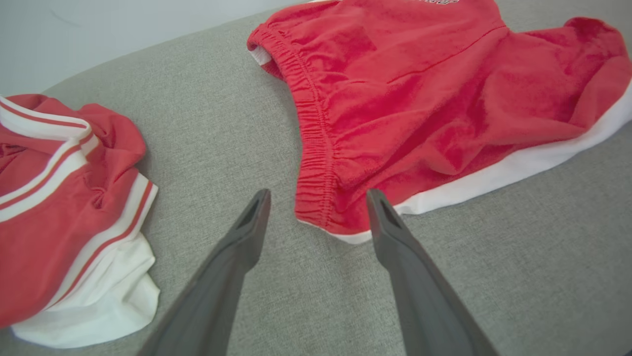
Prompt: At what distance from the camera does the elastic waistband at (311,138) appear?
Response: ~14.4 cm

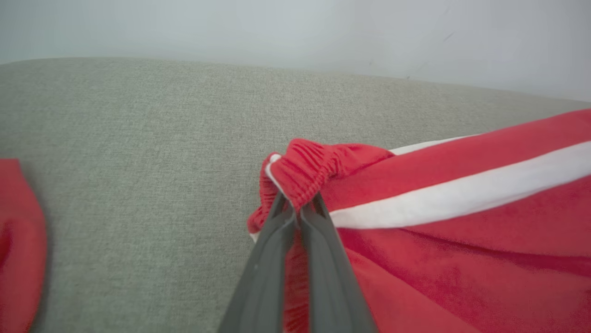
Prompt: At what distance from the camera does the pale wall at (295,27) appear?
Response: ~34.3 cm

